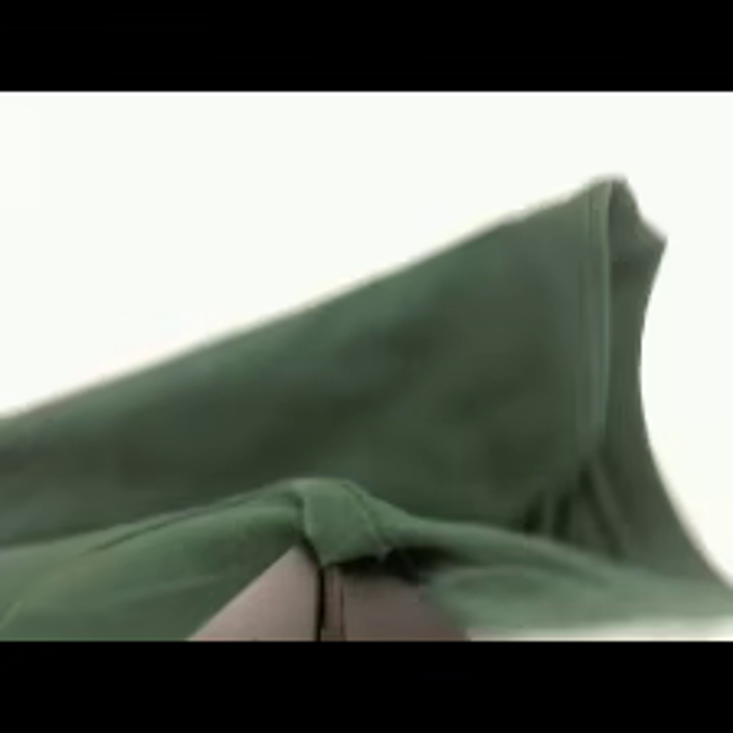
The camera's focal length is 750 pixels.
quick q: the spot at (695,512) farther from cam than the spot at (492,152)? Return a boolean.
False

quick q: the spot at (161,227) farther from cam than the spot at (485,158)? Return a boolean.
True

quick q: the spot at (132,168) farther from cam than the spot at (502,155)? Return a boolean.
True

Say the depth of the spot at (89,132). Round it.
0.45 meters.

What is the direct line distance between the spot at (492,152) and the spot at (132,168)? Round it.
0.21 meters.

